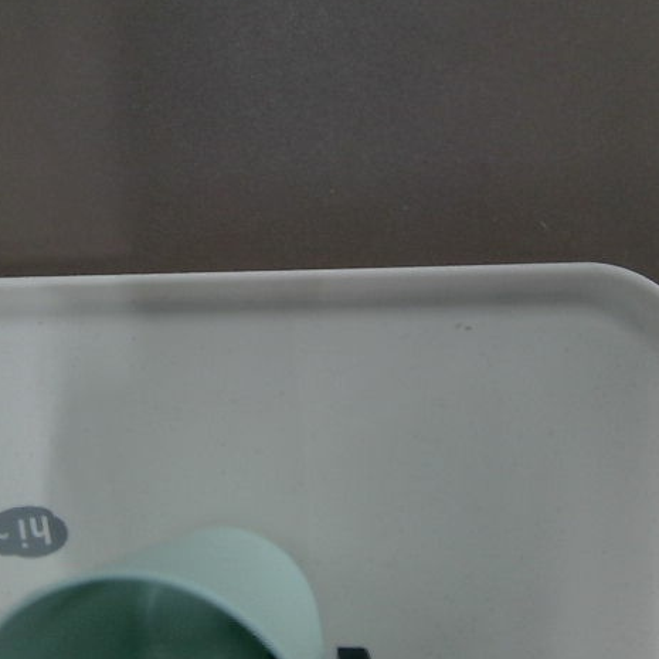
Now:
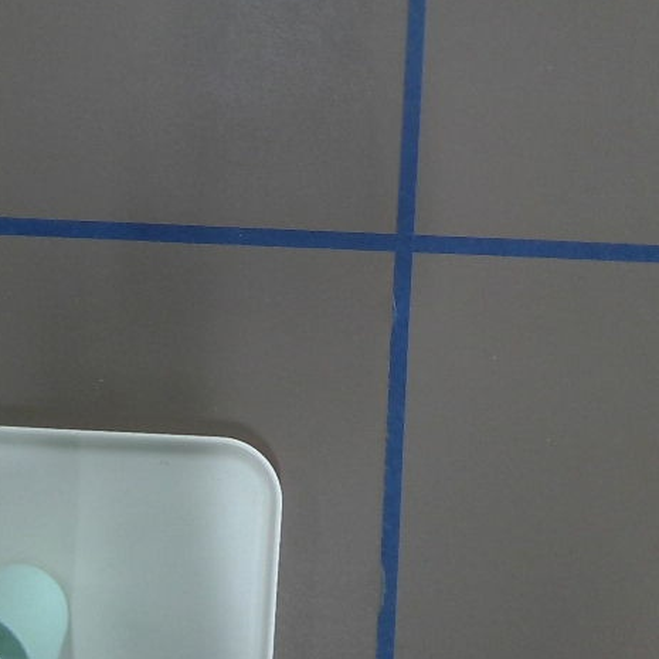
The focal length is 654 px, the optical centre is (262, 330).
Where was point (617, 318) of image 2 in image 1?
out of view
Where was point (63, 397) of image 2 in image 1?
[267, 225]
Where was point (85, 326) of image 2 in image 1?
[297, 95]
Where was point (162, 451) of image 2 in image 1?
[459, 304]
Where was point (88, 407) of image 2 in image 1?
[314, 239]
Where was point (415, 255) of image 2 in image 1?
out of view
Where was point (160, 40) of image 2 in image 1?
out of view
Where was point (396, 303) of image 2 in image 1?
out of view
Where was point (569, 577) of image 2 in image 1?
out of view
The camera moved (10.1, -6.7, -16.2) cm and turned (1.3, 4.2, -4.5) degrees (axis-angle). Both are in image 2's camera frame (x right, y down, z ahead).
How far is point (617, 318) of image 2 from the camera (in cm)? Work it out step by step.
Same point in image 1: out of view, so can't triangulate
Depth ~ 37.0 cm
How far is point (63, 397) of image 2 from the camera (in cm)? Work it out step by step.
Same point in image 1: (267, 225)
Lens distortion: small
Without the rotation = (267, 225) rotated by (-1.3, -4.2, 4.5) degrees = (227, 239)
Shift in x = 227 - 63 = 164 px
Pixels from centre = 227 - 262 = -35 px
Depth = (focal length * move right - pixels from centre * move ahead) / shift = (654 * 10.1 - (-35) * (-16.2)) / 164 = (6605.4 - 567) / 164 = 6038.4 / 164 = 36.8 cm
